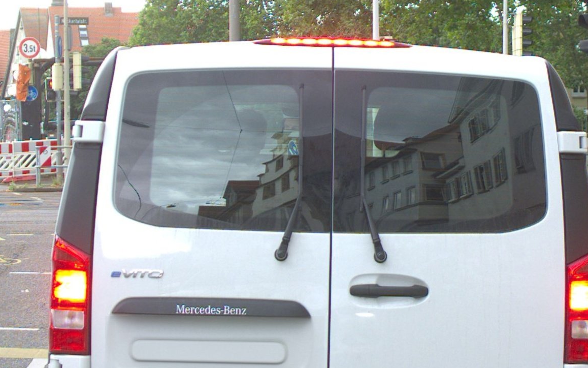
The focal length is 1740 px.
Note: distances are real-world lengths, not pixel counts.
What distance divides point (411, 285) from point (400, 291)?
0.06 m

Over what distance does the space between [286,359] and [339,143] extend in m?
0.70

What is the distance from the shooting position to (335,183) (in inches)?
213

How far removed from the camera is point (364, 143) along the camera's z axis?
5.42m

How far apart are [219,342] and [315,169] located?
62cm

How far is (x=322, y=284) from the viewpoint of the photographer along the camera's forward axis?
543cm

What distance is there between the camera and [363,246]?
5.44m

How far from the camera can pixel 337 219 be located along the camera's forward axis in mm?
5406

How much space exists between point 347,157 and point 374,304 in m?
0.46

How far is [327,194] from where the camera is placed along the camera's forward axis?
5.48m

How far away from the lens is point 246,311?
5.44m

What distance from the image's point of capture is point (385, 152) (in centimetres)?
548

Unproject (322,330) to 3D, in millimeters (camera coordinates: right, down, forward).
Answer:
(90, 455, 5445)

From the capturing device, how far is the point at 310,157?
537 cm

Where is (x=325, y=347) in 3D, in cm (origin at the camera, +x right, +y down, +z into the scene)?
(10, 51, 545)

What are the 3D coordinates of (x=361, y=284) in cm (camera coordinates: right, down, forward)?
(21, 31, 543)
